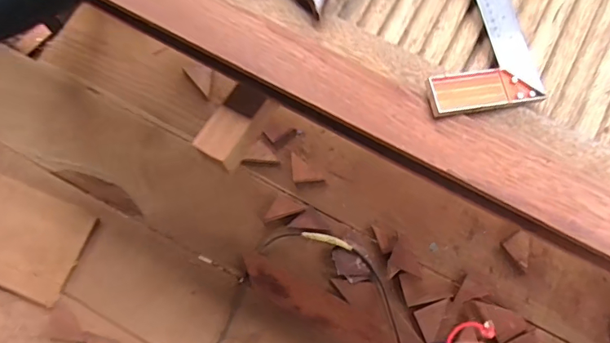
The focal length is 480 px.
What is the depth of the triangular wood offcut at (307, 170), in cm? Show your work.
Opposite edges: (290, 155), (325, 180)
Physical size ~ 8.9 cm
Apparent size = sqrt((325 - 290)**2 + (180 - 155)**2) = 43 px
Distance from the camera = focal length * physical size / apparent size = 480 * 8.9 / 43 = 99.3 cm
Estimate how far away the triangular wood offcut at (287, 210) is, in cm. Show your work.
Opposite edges: (263, 220), (306, 206)
Physical size ~ 9.0 cm
Apparent size = sqrt((306 - 263)**2 + (220 - 206)**2) = 45 px
Distance from the camera = focal length * physical size / apparent size = 480 * 9.0 / 45 = 96.0 cm
